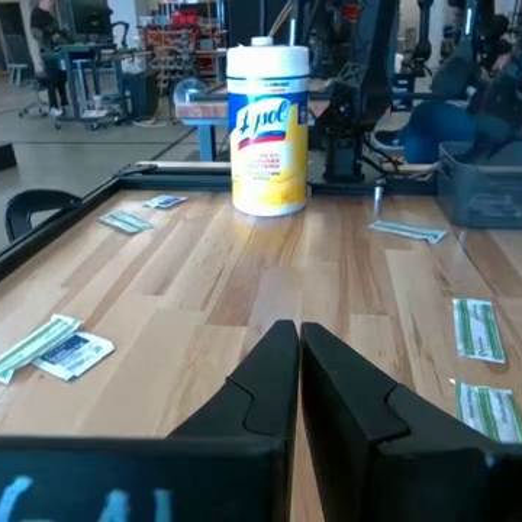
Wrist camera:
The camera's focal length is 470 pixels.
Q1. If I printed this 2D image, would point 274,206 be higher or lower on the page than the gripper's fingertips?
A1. higher

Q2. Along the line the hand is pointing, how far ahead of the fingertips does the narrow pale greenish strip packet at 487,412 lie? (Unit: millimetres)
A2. 164

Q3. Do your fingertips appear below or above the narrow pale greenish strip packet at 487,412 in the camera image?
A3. above

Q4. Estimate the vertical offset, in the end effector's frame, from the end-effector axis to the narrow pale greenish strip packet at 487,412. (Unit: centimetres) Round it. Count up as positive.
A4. -14

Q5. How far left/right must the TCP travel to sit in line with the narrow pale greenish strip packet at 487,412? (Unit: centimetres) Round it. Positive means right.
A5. 14

